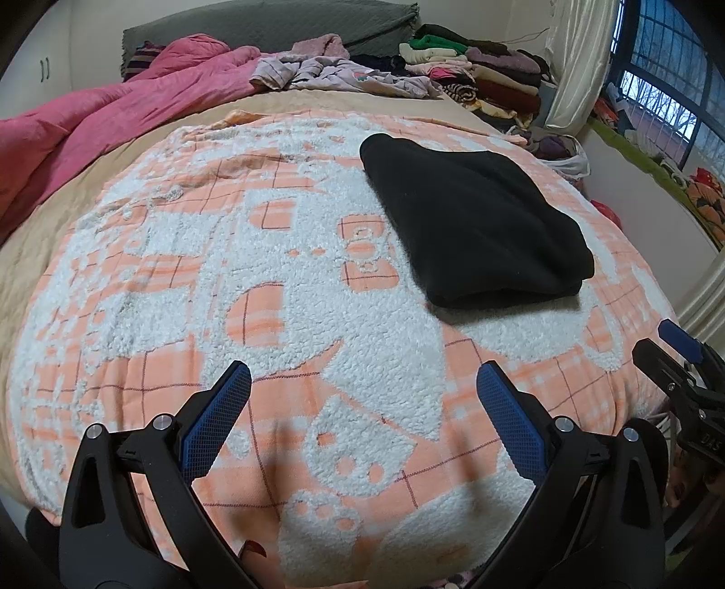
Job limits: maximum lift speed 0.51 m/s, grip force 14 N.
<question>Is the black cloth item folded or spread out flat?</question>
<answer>Folded</answer>
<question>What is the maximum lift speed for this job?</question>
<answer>0.51 m/s</answer>
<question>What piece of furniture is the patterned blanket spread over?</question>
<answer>Bed</answer>
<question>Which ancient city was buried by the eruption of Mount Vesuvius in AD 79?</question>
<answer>Pompeii was buried by the eruption of Mount Vesuvius in AD 79.</answer>
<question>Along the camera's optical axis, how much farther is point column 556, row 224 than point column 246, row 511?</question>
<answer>approximately 111 mm</answer>
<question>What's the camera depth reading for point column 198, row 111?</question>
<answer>approximately 590 mm</answer>
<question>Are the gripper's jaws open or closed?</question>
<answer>Open</answer>
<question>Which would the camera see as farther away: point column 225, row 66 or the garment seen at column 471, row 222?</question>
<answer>point column 225, row 66</answer>
